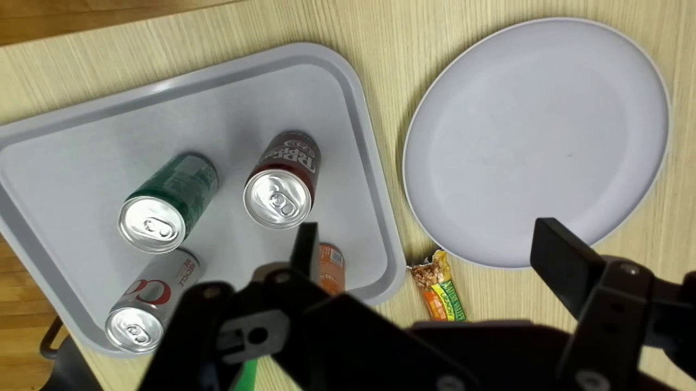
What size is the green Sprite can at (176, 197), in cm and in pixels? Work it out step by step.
Physical size ≈ 10.8 cm
Opposite edges: (131, 243), (211, 163)
Apparent size = sqrt((211 - 131)^2 + (243 - 163)^2) = 113 px
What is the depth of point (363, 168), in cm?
41.8
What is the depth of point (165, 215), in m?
0.32
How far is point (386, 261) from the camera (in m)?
0.47
